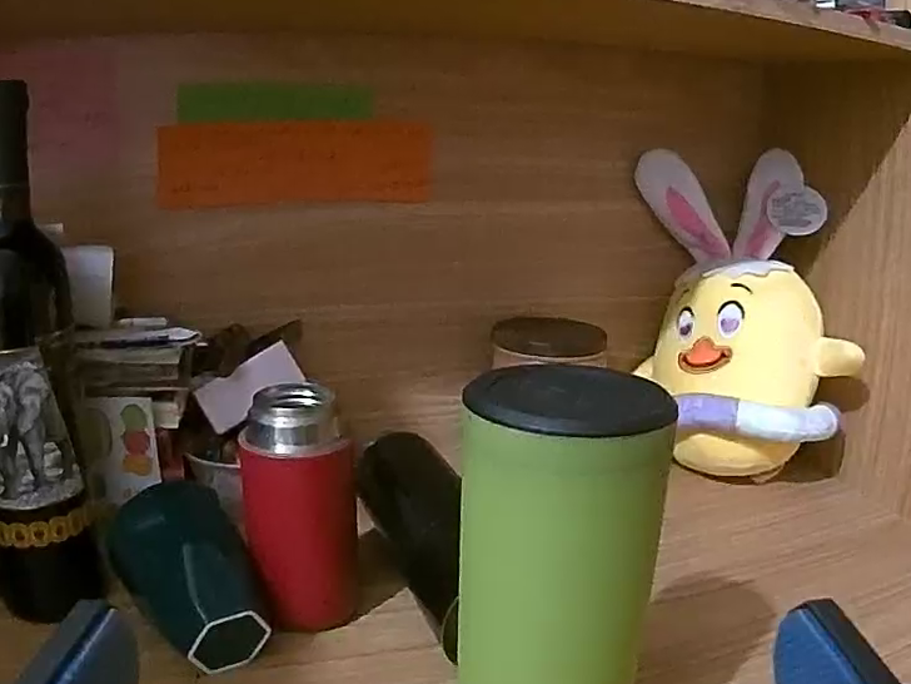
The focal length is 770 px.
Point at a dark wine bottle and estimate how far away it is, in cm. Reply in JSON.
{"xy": [9, 277], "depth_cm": 33.5}
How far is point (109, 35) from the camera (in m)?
0.46
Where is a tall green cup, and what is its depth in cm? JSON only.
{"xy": [566, 446], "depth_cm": 20.2}
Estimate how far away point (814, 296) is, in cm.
56.6
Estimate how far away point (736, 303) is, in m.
0.56
